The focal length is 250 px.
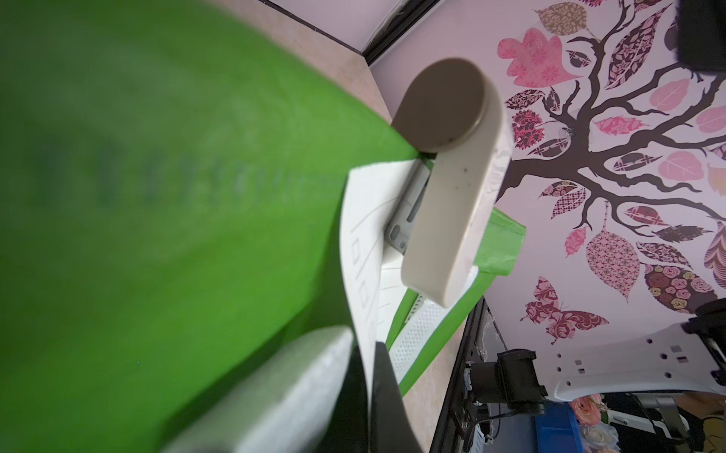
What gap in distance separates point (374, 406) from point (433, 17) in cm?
86.1

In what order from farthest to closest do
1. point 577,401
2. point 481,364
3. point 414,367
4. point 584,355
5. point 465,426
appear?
point 577,401, point 481,364, point 465,426, point 584,355, point 414,367

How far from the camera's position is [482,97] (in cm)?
6.9

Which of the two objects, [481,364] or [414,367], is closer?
[414,367]

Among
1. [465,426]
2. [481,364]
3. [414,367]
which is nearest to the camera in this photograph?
[414,367]

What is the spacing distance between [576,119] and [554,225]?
0.790 feet

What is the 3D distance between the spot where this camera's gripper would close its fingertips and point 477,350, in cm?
61.0

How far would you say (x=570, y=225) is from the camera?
24.88 inches

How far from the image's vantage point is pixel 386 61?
786 mm

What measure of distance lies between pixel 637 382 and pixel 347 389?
456 mm

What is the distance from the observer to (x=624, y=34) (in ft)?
1.699

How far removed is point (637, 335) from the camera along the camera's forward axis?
0.608 metres

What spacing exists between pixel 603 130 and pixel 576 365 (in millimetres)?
487

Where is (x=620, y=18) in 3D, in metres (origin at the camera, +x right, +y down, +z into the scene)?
(0.523, -0.384, 0.516)

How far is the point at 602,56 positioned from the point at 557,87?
87 mm

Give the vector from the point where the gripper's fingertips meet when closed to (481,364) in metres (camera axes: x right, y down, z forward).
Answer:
(0.227, 0.219, 0.402)

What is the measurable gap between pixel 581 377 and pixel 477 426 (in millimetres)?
206

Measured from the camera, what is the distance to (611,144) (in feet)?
1.844

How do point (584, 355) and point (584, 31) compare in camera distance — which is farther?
point (584, 31)

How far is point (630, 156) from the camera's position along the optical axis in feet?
1.805

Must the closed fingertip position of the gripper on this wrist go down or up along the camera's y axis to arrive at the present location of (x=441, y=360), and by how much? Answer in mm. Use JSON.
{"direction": "down", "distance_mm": 199}

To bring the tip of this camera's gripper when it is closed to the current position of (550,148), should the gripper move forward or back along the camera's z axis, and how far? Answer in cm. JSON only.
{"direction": "forward", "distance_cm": 52.5}

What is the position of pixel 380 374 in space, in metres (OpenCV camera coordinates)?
(0.005, 0.044, 0.076)

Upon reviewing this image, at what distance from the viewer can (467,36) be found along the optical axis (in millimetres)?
660

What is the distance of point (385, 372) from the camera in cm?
7.7

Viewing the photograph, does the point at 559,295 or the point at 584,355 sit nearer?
the point at 584,355

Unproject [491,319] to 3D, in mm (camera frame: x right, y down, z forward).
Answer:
(376, 284, 755)
